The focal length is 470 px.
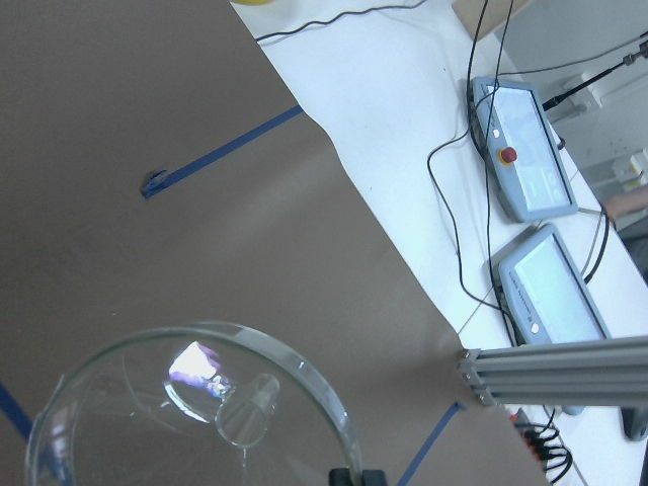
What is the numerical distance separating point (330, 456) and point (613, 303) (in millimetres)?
1006

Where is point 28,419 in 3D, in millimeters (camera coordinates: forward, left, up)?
(347, 219, -129)

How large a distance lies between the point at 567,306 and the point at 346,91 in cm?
56.4

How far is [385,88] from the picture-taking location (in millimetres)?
806

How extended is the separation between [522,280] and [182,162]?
621 millimetres

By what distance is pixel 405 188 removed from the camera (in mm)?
771

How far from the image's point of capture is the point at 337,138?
720 mm

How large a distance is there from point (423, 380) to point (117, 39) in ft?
1.609

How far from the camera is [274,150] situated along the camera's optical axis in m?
0.526

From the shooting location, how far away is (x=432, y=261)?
763 mm

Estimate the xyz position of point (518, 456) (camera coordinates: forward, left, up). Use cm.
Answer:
(60.5, -25.0, -27.1)

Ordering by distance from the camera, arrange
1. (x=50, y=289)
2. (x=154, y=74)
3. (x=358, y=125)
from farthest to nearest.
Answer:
(x=358, y=125) → (x=154, y=74) → (x=50, y=289)

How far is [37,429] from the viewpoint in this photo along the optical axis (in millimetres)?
207

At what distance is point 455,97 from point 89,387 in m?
0.850

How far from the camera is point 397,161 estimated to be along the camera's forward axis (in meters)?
0.777

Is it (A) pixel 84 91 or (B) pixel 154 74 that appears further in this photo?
(B) pixel 154 74

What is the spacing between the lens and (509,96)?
0.949 metres

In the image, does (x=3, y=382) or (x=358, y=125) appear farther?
(x=358, y=125)

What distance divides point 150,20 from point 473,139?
623 millimetres

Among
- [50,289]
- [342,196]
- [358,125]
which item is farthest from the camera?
[358,125]

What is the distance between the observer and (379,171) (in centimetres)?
75.0

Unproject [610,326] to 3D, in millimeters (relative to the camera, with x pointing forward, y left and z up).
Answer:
(985, -598, -169)

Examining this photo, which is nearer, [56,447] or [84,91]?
[56,447]
